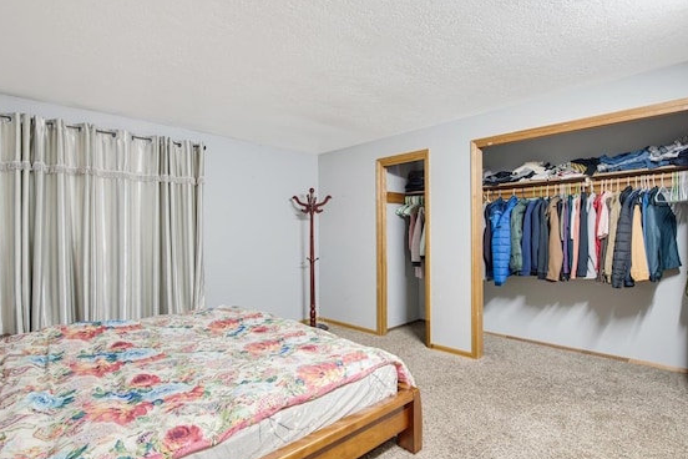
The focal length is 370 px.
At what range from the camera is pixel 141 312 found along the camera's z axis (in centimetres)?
340

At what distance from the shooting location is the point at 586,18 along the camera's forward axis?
6.44ft

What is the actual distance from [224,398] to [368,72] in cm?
216

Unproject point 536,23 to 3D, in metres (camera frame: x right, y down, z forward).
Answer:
(1.01, -1.09, 2.00)

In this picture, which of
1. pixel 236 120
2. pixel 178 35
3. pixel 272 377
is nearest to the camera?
pixel 272 377

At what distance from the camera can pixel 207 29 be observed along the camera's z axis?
1972 millimetres

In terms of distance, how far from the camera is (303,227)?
4.95 meters

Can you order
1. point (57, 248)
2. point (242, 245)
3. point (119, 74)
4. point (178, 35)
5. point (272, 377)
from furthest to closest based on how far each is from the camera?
point (242, 245), point (57, 248), point (119, 74), point (178, 35), point (272, 377)

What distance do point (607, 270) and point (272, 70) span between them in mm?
3110

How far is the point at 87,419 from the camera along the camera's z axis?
130cm

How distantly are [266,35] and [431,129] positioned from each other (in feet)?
7.42

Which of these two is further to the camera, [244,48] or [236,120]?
[236,120]

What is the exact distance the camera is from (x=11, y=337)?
89.0 inches

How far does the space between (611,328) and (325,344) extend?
9.91ft

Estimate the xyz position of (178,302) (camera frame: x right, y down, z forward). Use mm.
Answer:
(-1616, 711, 3548)

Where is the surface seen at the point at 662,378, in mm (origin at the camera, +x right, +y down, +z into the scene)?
(2540, 1192, 3043)

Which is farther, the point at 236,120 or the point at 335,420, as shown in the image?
the point at 236,120

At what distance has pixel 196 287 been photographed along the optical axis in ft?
12.1

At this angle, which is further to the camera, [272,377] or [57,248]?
[57,248]

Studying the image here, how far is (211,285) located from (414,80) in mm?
2872

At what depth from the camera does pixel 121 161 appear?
3301mm

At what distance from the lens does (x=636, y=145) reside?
3.47 m

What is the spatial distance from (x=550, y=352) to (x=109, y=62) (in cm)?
443
